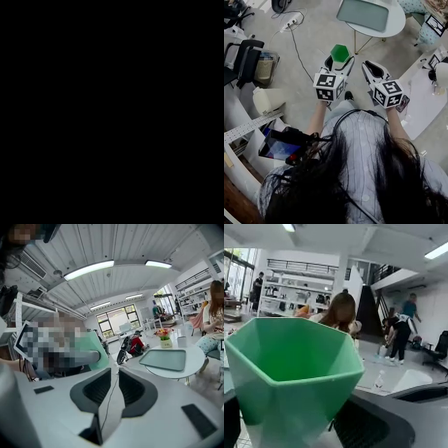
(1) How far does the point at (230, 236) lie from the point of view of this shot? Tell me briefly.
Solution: Somewhere near 9.2 ft.
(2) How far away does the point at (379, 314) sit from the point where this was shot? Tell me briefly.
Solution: It's roughly 24.1 ft from the lens.
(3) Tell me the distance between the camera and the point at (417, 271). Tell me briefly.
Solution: I'd estimate 13.7 ft.
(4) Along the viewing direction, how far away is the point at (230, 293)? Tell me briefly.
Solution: About 14.8 ft.
